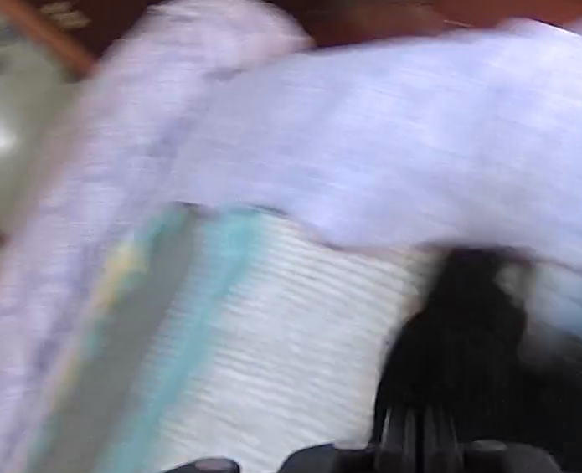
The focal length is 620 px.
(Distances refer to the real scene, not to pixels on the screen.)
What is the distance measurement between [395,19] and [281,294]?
5.013ft

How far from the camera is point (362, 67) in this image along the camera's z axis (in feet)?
1.793

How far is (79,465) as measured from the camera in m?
0.579

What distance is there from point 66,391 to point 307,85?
46.3cm

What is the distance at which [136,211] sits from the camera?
0.843 meters

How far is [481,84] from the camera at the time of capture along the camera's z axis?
0.389 m

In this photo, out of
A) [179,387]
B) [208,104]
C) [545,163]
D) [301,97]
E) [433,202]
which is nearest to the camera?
[545,163]

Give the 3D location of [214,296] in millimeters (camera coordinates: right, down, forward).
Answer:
(-62, 48, 502)

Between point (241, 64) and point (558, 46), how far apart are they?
666 millimetres

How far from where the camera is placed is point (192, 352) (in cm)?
48.5

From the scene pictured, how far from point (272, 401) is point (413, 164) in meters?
0.173

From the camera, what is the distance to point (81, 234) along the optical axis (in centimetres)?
100.6

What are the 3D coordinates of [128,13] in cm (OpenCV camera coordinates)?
(-63.6, -83.1, 220.8)

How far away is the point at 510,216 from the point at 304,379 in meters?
0.145

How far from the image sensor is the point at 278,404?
35.2 cm

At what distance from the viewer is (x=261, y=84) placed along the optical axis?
741mm

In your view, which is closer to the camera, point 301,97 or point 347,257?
point 347,257

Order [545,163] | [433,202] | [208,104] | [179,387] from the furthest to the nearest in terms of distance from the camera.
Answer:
[208,104] → [179,387] → [433,202] → [545,163]

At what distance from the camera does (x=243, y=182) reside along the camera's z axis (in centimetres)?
59.2

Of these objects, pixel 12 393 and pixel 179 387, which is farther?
pixel 12 393

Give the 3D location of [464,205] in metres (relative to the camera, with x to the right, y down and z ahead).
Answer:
(0.094, -0.017, 0.333)

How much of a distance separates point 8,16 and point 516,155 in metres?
2.097
